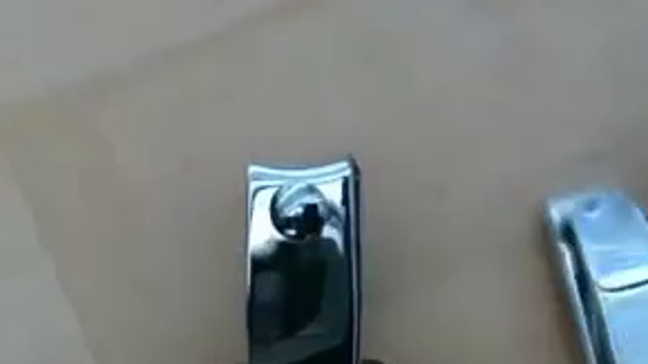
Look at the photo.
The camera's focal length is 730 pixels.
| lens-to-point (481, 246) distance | 11 cm |
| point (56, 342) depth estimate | 11 cm |
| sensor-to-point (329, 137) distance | 11 cm |
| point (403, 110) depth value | 12 cm |
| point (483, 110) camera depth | 12 cm |
